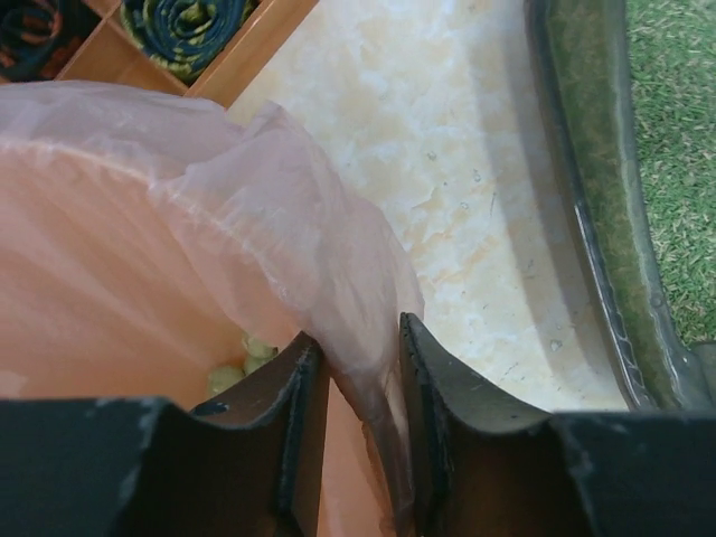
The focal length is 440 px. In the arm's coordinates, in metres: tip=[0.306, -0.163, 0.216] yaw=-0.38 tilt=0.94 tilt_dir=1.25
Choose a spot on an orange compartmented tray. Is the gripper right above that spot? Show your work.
Orange compartmented tray: at (107, 56)
Where the gripper would land: (366, 325)
Offset right in the picture ≈ -0.214 m
Offset up in the picture ≈ 0.196 m
Picture right, in the arm's axes = (cos(yaw), sin(yaw)) = (cos(-0.38), sin(-0.38)) = (0.929, -0.371)
Picture up, in the arm's axes = (-sin(yaw), cos(yaw)) = (0.371, 0.929)
Move = offset right × picture right + offset up × picture up = -0.214 × (0.929, -0.371) + 0.196 × (0.371, 0.929) = (-0.126, 0.261) m
Target = tip + move = (0.306, -0.163) + (-0.126, 0.261) = (0.180, 0.098) m
Distance to move = √((-0.126)² + 0.261²) = 0.290 m
Lined up (within 0.02 m)? 0.290 ≥ 0.02, so no
